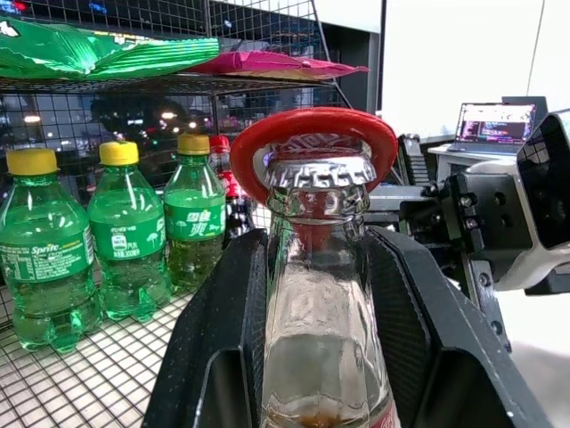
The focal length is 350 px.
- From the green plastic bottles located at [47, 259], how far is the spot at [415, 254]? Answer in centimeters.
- About 27.5 cm, straight-line.
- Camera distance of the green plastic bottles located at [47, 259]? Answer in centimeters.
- Roughly 25.9 cm from the viewpoint.
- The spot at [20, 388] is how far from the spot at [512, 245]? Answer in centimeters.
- About 32.0 cm apart.
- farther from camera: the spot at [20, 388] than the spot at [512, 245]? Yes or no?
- yes
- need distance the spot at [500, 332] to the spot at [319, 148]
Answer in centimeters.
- It's about 10.9 cm.
